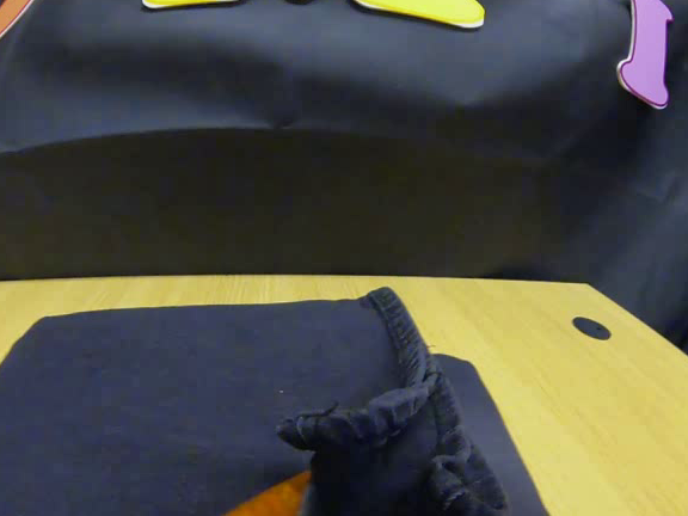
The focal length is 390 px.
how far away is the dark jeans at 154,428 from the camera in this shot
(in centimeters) approx. 16.6 cm
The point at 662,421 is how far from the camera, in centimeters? approx. 21.1 cm
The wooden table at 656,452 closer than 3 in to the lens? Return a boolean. false
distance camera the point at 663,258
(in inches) approx. 19.3 in
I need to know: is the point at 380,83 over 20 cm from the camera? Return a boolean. true
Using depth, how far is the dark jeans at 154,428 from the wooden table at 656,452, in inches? approx. 13.5 in
